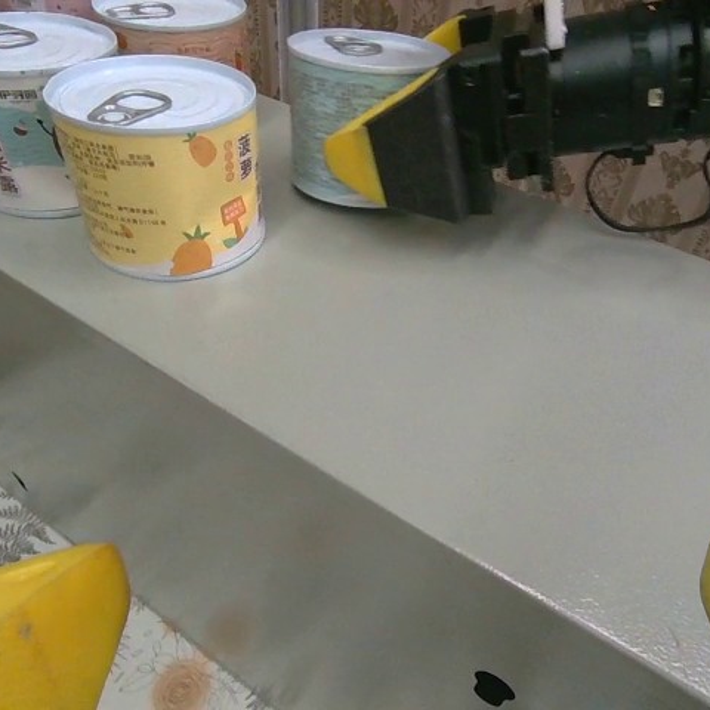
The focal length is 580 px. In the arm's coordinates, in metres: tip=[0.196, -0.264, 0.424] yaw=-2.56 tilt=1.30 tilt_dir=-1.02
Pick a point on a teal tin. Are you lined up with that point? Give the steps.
Teal tin: at (343, 70)
Where the gripper would land, going straight down: (389, 694)
Offset right in the picture ≈ -0.027 m
Offset up in the picture ≈ 0.213 m
Picture right, in the arm's axes = (cos(yaw), sin(yaw)) = (cos(-2.56), sin(-2.56)) = (-0.836, -0.549)
Picture up, in the arm's axes = (-sin(yaw), cos(yaw)) = (0.549, -0.836)
Move = offset right × picture right + offset up × picture up = -0.027 × (-0.836, -0.549) + 0.213 × (0.549, -0.836) = (0.140, -0.163) m
Target = tip + move = (0.196, -0.264) + (0.140, -0.163) = (0.336, -0.427) m
Length of the move = √(0.140² + (-0.163)²) = 0.215 m
Lined up (within 0.02 m)? 0.215 ≥ 0.02, so no
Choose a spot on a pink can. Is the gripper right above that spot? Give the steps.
Pink can: at (188, 28)
Where the gripper would land, going straight down: (389, 694)
Offset right in the picture ≈ -0.104 m
Offset up in the picture ≈ 0.260 m
Picture right, in the arm's axes = (cos(yaw), sin(yaw)) = (cos(-2.56), sin(-2.56)) = (-0.836, -0.549)
Picture up, in the arm's axes = (-sin(yaw), cos(yaw)) = (0.549, -0.836)
Move = offset right × picture right + offset up × picture up = -0.104 × (-0.836, -0.549) + 0.260 × (0.549, -0.836) = (0.230, -0.160) m
Target = tip + move = (0.196, -0.264) + (0.230, -0.160) = (0.426, -0.424) m
Length of the move = √(0.230² + (-0.160)²) = 0.280 m
Lined up (within 0.02 m)? 0.280 ≥ 0.02, so no
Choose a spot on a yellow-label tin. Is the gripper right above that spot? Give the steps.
Yellow-label tin: at (156, 129)
Where the gripper would land, going straight down: (389, 694)
Offset right in the picture ≈ -0.085 m
Offset up in the picture ≈ 0.147 m
Picture right, in the arm's axes = (cos(yaw), sin(yaw)) = (cos(-2.56), sin(-2.56)) = (-0.836, -0.549)
Picture up, in the arm's axes = (-sin(yaw), cos(yaw)) = (0.549, -0.836)
Move = offset right × picture right + offset up × picture up = -0.085 × (-0.836, -0.549) + 0.147 × (0.549, -0.836) = (0.152, -0.076) m
Target = tip + move = (0.196, -0.264) + (0.152, -0.076) = (0.348, -0.340) m
Length of the move = √(0.152² + (-0.076)²) = 0.170 m
Lined up (within 0.02 m)? 0.170 ≥ 0.02, so no
